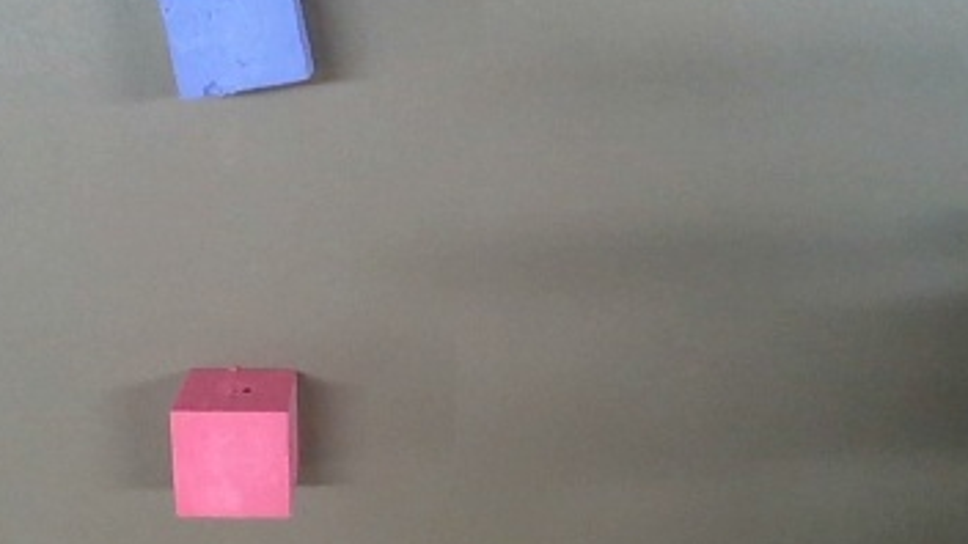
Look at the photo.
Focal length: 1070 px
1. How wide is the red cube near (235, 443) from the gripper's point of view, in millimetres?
About 66 millimetres.
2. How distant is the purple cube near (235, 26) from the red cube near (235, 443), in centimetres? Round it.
About 21 centimetres.
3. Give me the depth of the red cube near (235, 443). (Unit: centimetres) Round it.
About 54 centimetres.
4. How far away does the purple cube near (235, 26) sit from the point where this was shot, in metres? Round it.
About 0.49 metres.
